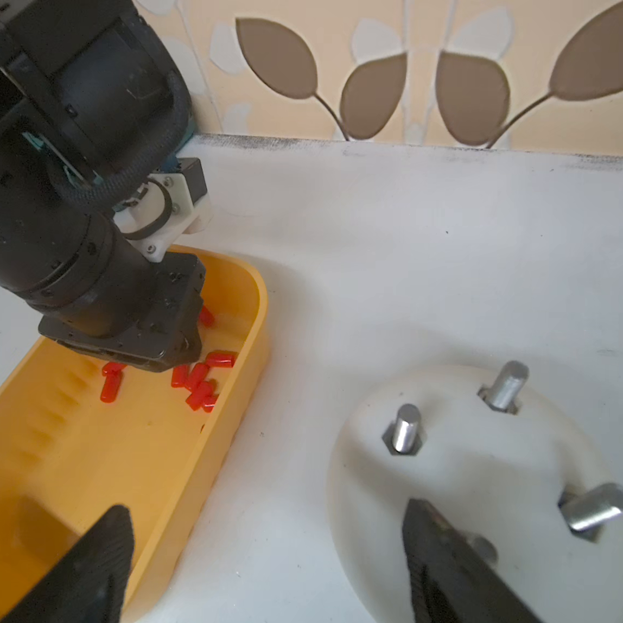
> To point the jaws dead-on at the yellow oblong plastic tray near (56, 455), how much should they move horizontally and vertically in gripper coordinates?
Left by 17.1 cm / down by 14.0 cm.
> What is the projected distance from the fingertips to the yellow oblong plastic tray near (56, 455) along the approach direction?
15.7 cm.
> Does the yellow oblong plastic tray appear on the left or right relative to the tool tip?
Left.
